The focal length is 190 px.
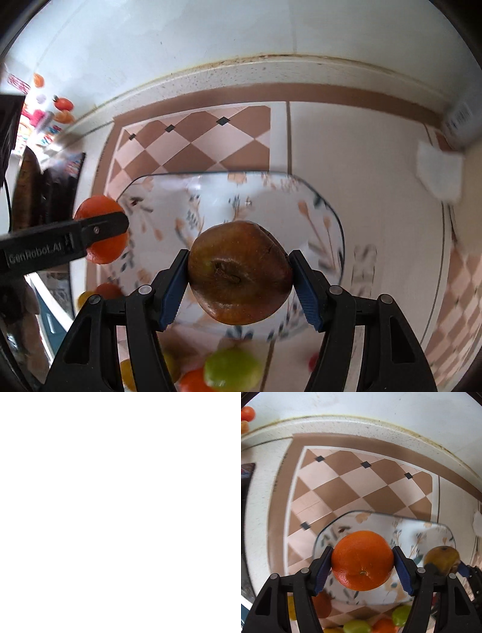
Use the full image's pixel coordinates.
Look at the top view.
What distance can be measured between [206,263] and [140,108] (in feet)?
1.036

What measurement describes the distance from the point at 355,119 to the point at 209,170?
194 mm

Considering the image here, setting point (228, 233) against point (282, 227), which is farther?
point (282, 227)

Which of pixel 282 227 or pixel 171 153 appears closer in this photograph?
pixel 282 227

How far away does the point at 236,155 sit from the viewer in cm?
21.0

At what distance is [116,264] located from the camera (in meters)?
0.198

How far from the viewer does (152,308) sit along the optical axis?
0.201 feet

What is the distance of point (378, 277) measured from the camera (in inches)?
5.78

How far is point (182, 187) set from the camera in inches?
7.82

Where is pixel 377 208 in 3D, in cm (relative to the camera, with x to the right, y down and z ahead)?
(14.9, 0.4, 16.0)

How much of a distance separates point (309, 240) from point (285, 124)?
134mm

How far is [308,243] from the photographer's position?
0.164m

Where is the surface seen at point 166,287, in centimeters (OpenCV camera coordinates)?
(-3.2, 3.6, 7.1)

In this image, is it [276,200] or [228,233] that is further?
[276,200]

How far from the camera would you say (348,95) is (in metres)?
0.188

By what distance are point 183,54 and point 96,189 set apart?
269mm

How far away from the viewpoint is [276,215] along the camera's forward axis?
0.179m

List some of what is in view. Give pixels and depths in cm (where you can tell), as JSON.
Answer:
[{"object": "orange", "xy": [109, 249], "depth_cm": 12.5}, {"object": "white wall", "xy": [210, 33]}]
